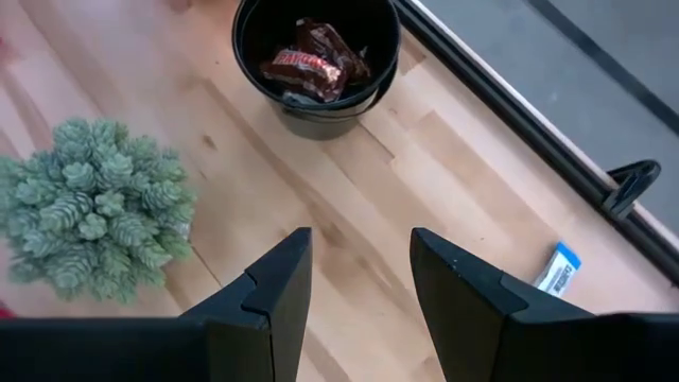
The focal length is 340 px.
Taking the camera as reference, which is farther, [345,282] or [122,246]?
[345,282]

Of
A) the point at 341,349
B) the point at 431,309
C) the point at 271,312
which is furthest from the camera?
the point at 341,349

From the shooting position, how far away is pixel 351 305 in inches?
13.81

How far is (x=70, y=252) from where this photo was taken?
237 mm

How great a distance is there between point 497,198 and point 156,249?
0.338m

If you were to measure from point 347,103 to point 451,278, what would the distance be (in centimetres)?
22.1

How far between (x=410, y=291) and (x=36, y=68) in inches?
19.97

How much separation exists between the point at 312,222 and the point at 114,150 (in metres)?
0.192

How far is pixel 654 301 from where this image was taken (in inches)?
13.90

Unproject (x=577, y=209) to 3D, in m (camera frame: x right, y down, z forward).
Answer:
(0.264, 0.023, 0.376)

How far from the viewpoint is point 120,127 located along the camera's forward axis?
291 mm

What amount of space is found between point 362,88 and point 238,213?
0.605ft

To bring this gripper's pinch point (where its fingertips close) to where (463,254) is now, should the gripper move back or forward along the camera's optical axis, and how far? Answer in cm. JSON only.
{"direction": "back", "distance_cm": 2.5}

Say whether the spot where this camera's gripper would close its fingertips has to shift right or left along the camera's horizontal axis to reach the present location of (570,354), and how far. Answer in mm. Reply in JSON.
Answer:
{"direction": "right", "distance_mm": 20}

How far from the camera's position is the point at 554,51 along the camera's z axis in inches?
54.93

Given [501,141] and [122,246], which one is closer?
[122,246]

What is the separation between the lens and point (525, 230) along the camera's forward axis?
0.370 meters

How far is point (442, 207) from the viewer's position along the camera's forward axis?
14.81 inches

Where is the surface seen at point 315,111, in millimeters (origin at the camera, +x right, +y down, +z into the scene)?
(-18, -62, 280)

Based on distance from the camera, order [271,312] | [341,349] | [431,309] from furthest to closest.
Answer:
1. [341,349]
2. [431,309]
3. [271,312]

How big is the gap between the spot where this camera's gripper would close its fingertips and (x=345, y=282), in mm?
259

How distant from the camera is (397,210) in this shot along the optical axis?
37.5cm

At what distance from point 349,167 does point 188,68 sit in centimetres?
23.0

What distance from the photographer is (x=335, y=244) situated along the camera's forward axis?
14.39 inches

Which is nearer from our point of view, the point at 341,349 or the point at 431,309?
the point at 431,309

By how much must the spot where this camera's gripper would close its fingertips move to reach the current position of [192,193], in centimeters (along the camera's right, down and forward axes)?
(-13.5, -1.4, 18.6)

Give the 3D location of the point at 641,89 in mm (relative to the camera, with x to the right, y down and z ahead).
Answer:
(1210, -394, 1361)
